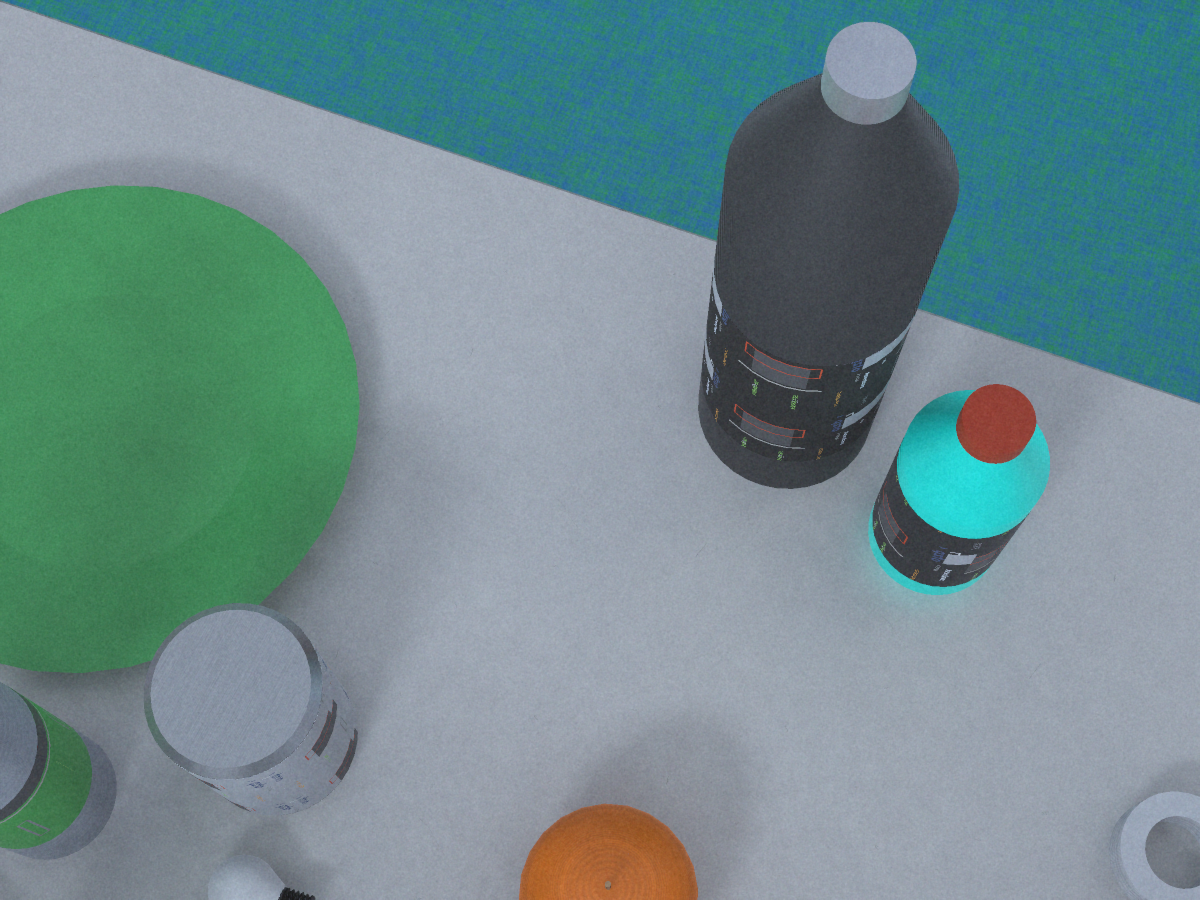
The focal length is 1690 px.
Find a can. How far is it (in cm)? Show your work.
Pixel: (251, 709)
Opposite edges: (202, 782), (305, 635)
Apparent span = √((305 - 202)² + (782 - 635)²) = 179 px
True span ≈ 7.2 cm
Depth = focal length · true span / apparent span = 1690 · 7.2 / 179 = 68.0 cm
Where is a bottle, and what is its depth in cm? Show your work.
Pixel: (958, 489)
Opposite edges: (899, 447), (1018, 526)
Apparent span = √((1018 - 899)² + (526 - 447)²) = 143 px
True span ≈ 6.0 cm
Depth = focal length · true span / apparent span = 1690 · 6.0 / 143 = 70.9 cm
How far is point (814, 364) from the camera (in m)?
0.693
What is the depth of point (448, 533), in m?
0.833
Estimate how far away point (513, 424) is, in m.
0.853
